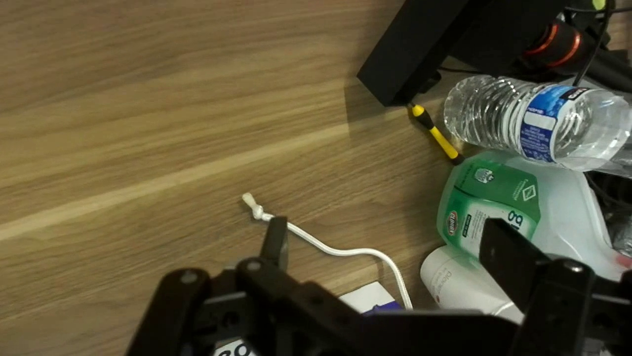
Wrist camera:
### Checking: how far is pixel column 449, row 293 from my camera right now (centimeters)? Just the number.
35.7

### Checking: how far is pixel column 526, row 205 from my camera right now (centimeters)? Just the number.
30.2

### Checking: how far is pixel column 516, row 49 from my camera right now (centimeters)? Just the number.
28.5

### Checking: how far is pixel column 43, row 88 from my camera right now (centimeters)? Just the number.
26.2

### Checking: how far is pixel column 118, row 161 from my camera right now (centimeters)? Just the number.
29.2

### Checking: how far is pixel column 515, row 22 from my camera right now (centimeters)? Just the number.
27.3

